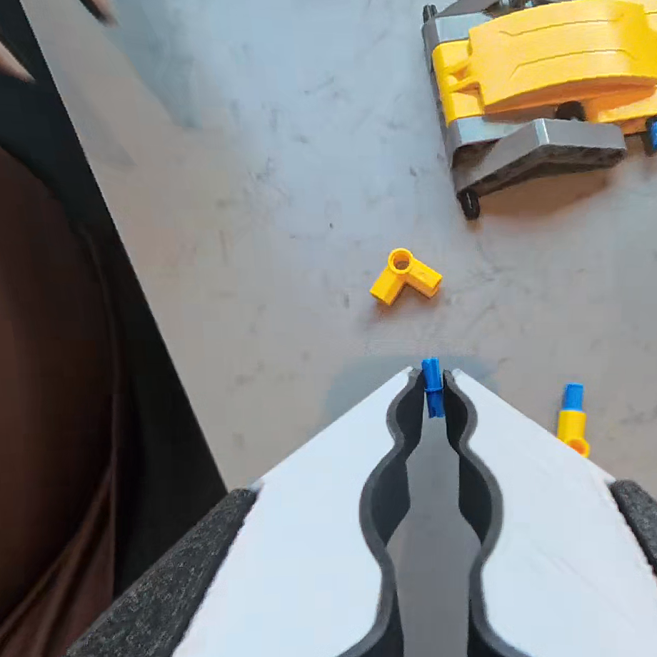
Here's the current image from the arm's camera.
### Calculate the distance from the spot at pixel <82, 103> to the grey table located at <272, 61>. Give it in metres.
0.064

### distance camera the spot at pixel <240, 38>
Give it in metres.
0.218

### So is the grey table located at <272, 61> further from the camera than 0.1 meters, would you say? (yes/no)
Yes

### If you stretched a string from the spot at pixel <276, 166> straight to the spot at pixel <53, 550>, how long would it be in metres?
0.171

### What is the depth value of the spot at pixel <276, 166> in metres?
0.200

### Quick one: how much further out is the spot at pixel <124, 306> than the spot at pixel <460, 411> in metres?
0.182

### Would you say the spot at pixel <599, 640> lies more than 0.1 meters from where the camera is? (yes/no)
No

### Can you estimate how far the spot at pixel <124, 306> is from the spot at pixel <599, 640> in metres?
0.274

